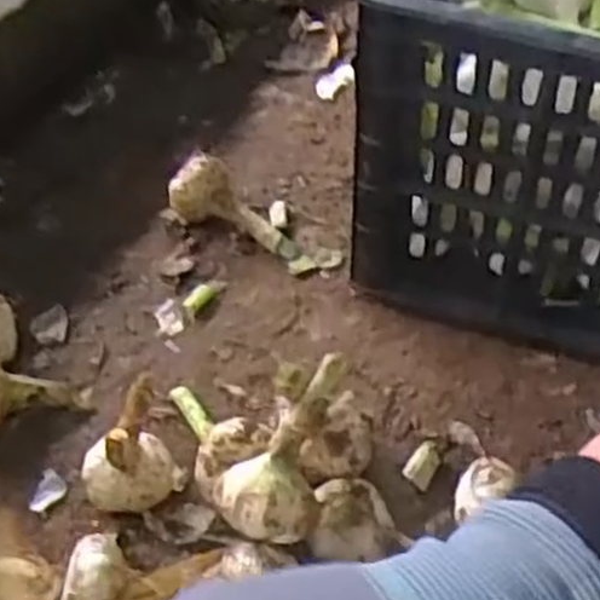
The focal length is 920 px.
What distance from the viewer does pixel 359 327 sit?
62.2cm

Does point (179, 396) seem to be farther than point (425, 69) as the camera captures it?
Yes

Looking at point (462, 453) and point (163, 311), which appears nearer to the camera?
point (462, 453)

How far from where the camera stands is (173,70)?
783 mm

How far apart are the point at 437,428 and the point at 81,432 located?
216 mm

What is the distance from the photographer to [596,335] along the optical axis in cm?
58.8

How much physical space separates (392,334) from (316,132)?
22.2 centimetres

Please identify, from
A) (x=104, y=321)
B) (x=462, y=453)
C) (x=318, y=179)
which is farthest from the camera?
(x=318, y=179)

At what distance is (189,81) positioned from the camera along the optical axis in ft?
2.560

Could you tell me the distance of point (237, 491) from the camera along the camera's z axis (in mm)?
464

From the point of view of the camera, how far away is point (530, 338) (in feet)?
1.986

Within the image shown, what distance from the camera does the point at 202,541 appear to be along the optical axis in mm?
508

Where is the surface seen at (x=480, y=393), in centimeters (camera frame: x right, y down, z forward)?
(11.4, 5.9, 57.4)

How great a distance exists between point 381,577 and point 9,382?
1.256 ft

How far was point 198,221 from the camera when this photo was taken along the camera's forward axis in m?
0.686

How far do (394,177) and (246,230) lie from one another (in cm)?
15.4

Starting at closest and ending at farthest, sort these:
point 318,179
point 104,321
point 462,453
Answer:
point 462,453 < point 104,321 < point 318,179

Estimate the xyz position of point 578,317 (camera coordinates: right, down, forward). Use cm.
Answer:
(18.0, 1.1, 58.8)

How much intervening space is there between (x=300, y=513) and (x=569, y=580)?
26.3cm

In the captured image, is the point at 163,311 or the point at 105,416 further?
the point at 163,311

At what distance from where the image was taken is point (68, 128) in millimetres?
712

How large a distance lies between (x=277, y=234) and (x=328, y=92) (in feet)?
0.642

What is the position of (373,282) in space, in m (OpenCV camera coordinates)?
(0.049, -0.012, 0.618)
